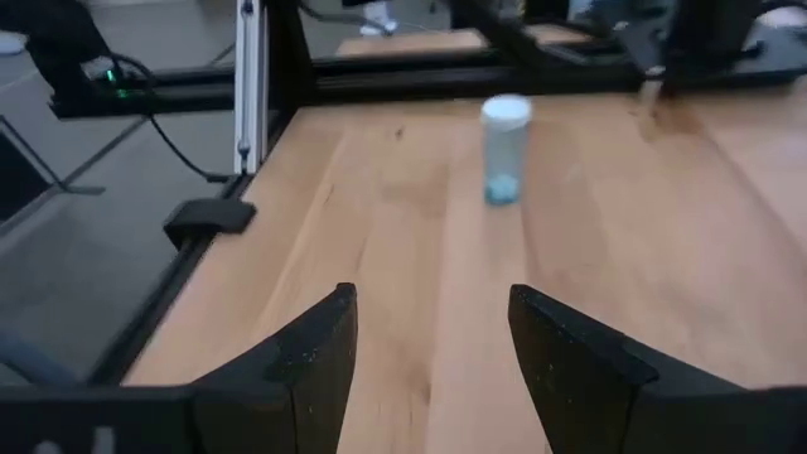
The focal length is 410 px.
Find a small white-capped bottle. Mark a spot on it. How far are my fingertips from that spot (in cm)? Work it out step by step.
Where the fingertips would meet: at (441, 298), depth ≈ 10.9 cm
Small white-capped bottle: at (506, 149), depth ≈ 23.1 cm
Forward = object depth - fingertip depth = 23.1 - 10.9 = 12.2 cm
Right of the fingertips ≈ 4.9 cm
Down from the fingertips ≈ -6.3 cm
Distance = √(forward² + right² + down²) = √(12.2² + 4.9² + (-6.3)²) = 14.6 cm
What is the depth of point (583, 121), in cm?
31.7
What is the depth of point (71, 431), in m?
0.036
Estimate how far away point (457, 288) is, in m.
0.214
